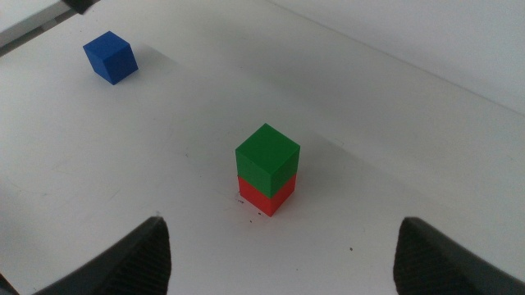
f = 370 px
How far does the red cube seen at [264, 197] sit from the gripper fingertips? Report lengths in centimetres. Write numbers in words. Thirty-one centimetres
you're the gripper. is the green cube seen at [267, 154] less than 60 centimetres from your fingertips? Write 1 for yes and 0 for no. 1
